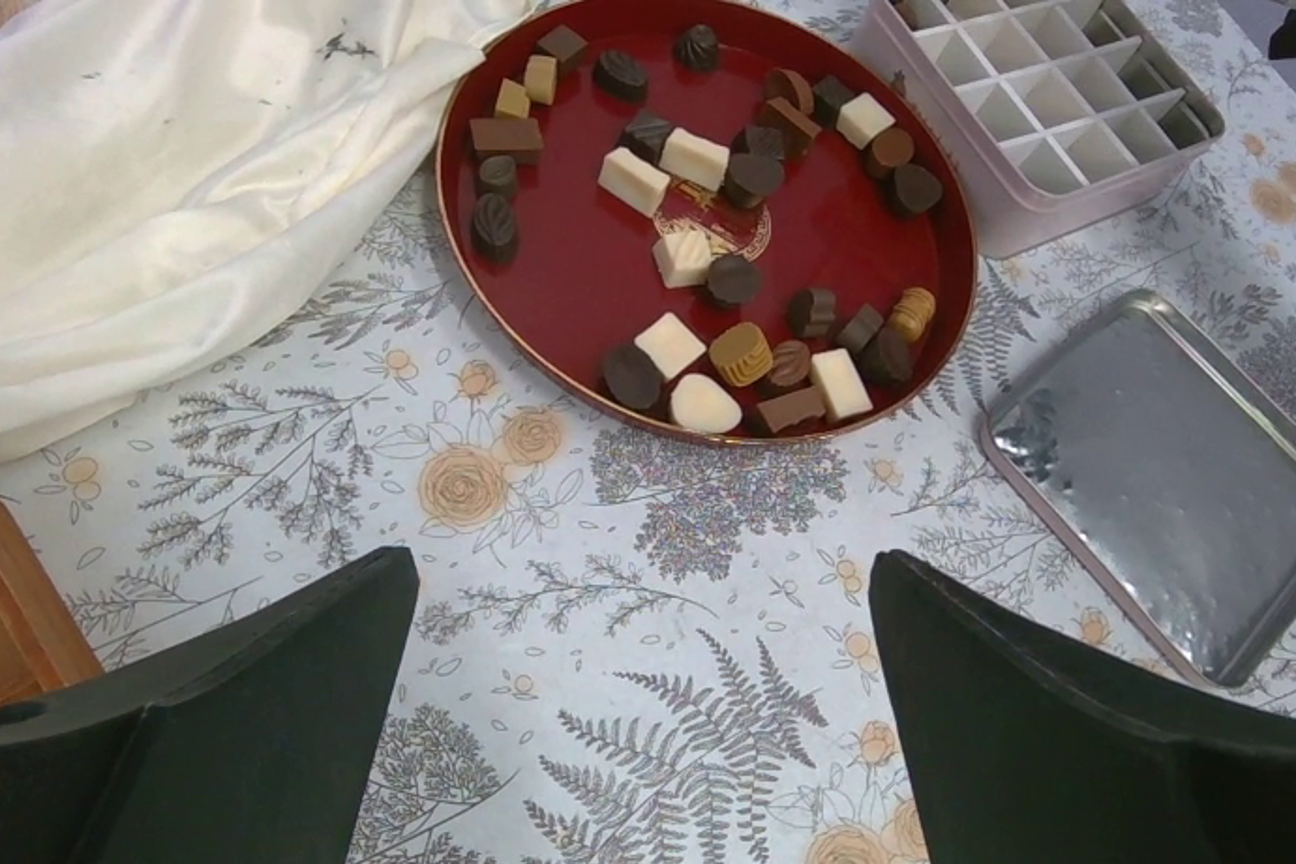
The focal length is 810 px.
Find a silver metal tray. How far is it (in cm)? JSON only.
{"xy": [1173, 476], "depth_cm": 45.5}
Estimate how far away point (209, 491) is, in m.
0.34
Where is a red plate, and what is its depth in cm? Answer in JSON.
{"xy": [576, 298], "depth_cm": 41.4}
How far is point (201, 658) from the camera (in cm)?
9.0
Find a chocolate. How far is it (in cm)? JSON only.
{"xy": [619, 74], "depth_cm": 46.4}
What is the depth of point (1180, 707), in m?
0.08
